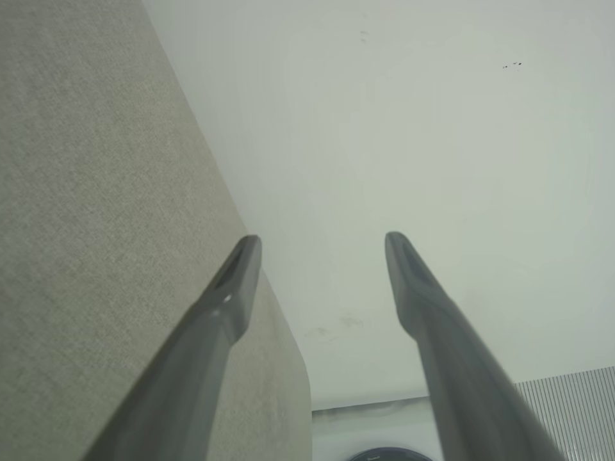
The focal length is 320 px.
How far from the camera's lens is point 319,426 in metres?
1.263

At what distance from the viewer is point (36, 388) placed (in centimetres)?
16.4

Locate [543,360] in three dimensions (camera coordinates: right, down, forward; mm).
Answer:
(846, 472, 1054)

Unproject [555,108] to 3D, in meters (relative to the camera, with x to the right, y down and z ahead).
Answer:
(0.492, -0.243, 0.566)

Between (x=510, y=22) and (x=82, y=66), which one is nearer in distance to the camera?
(x=82, y=66)

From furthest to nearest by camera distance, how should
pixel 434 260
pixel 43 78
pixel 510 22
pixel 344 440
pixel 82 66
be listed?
pixel 344 440 → pixel 434 260 → pixel 510 22 → pixel 82 66 → pixel 43 78

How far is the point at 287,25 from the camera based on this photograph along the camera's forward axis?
1.631 feet

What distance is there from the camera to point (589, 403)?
980 millimetres

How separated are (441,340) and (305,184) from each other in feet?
2.014

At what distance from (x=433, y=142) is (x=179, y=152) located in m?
0.486

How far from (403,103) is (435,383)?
590mm

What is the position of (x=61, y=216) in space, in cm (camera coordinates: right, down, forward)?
(-14.2, -0.8, 19.1)

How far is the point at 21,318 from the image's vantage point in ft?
0.533

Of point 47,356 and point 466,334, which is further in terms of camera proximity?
point 47,356

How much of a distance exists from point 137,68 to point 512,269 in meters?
0.943

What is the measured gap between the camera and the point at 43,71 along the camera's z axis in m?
0.193

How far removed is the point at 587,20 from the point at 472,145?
0.913 ft

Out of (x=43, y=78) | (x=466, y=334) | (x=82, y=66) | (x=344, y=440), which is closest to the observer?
(x=466, y=334)

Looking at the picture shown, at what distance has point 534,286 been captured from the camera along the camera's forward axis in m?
0.875

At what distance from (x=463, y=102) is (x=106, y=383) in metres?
0.650

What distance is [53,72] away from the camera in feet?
0.653

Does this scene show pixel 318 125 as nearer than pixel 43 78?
No

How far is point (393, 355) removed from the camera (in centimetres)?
106.6
